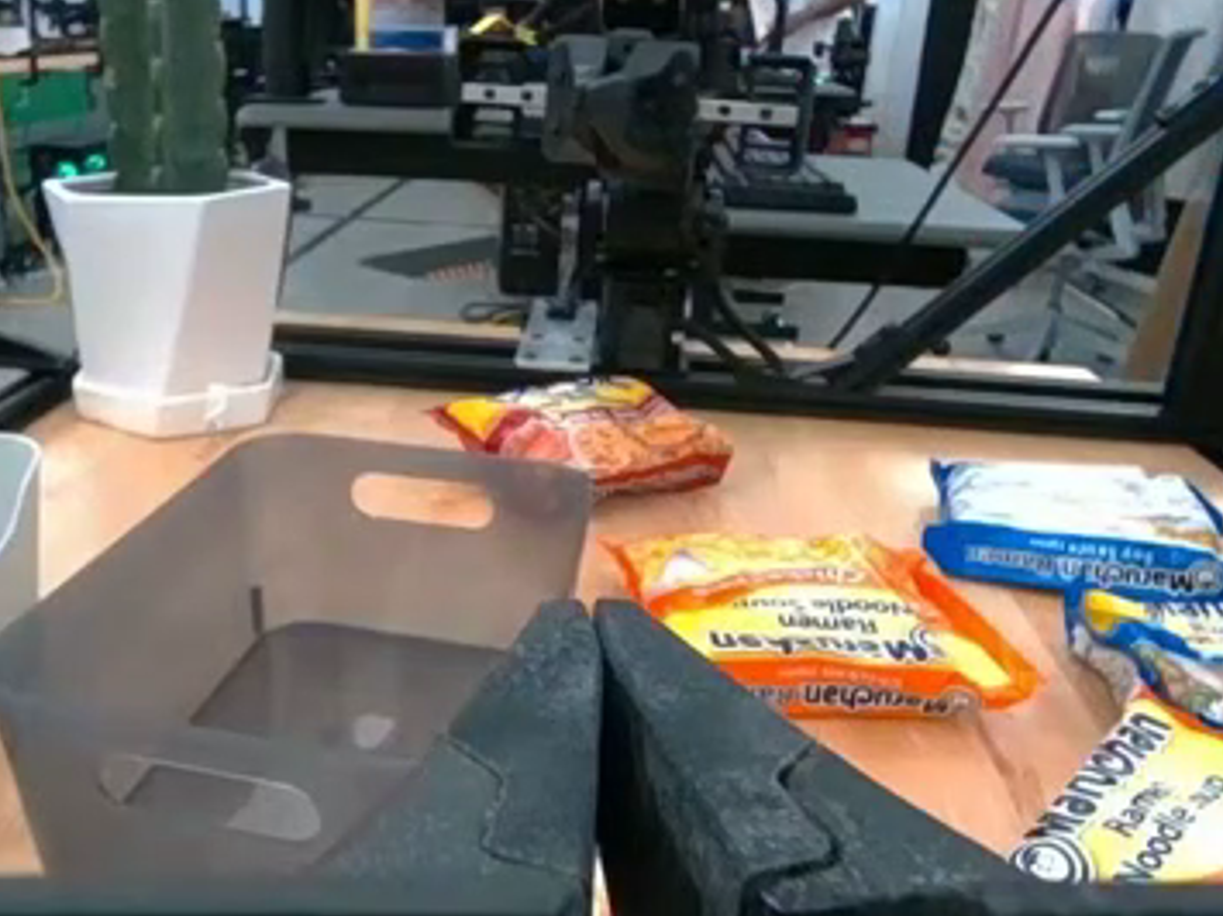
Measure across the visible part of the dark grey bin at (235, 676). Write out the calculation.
Actual size ~ 21.5 cm
Edges: (38, 843), (518, 461)
Apparent size = sqrt((518 - 38)**2 + (843 - 461)**2) = 613 px
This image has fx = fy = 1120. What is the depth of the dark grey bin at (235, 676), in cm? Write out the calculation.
Depth = focal length * actual size / apparent size = 1120 * 21.5 / 613 = 39.3 cm
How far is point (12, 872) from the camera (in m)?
0.33
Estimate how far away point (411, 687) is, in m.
0.42
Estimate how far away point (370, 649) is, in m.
0.45
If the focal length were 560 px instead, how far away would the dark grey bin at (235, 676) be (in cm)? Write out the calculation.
Depth = focal length * actual size / apparent size = 560 * 21.5 / 613 = 19.6 cm
